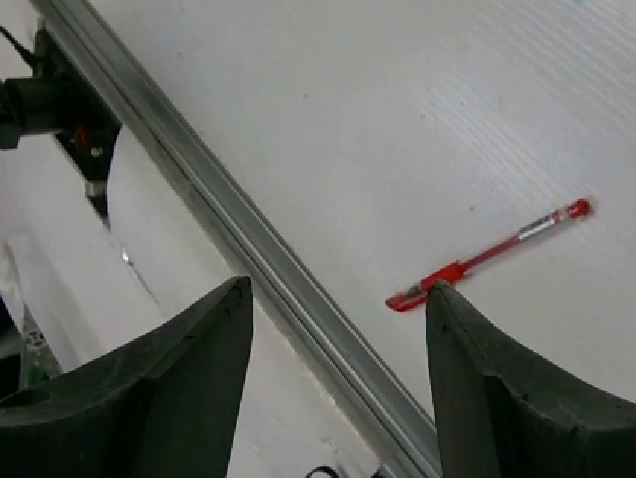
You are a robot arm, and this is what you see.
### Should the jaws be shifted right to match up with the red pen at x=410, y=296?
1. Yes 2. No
1.

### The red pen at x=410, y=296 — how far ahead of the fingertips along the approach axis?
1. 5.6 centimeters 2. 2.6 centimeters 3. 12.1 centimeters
3.

